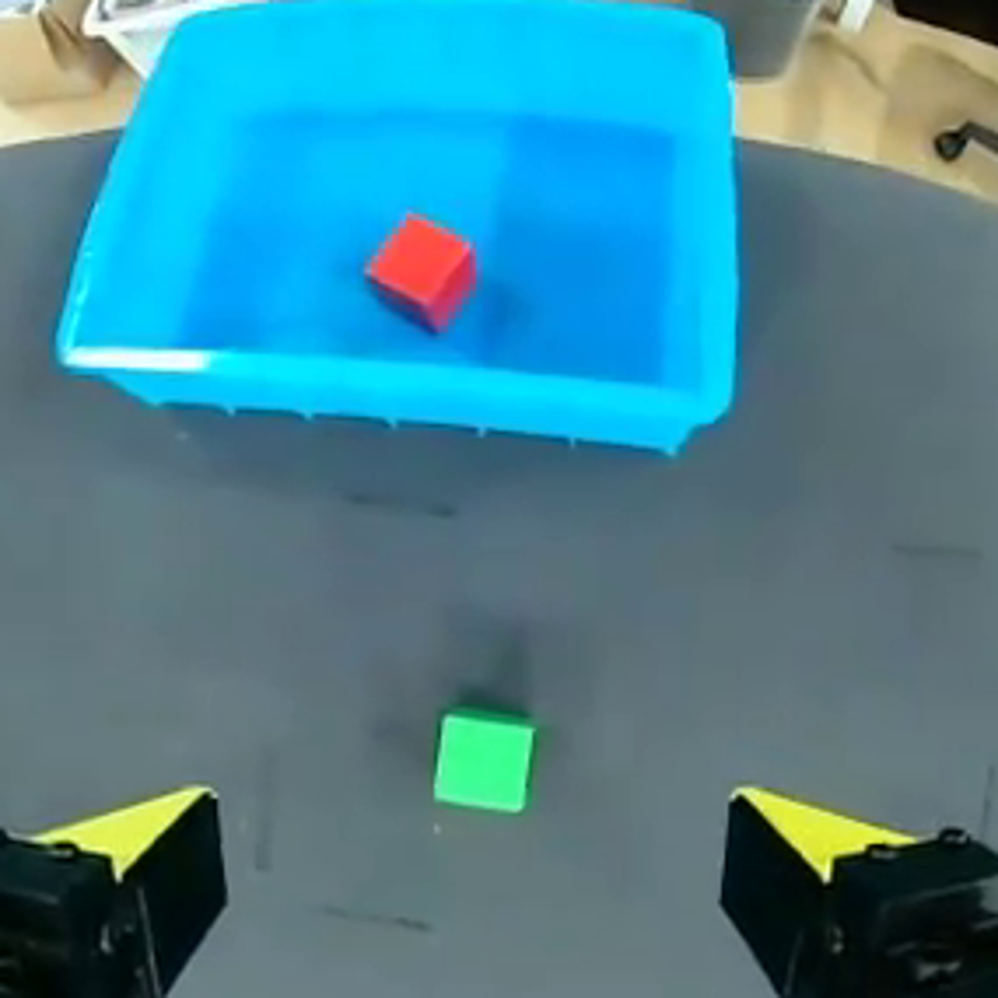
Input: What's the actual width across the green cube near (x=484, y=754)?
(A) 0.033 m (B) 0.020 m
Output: A
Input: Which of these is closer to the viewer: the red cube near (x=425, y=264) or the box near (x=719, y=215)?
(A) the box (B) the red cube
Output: A
